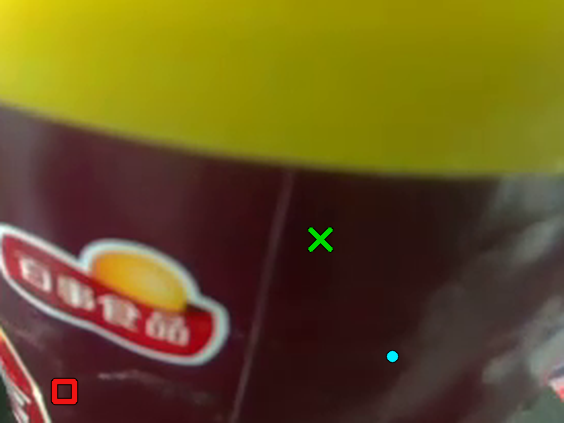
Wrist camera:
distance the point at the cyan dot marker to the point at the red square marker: 3 centimeters
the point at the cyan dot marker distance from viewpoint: 5 centimeters
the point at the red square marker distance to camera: 6 centimeters
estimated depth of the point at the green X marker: 4 centimeters
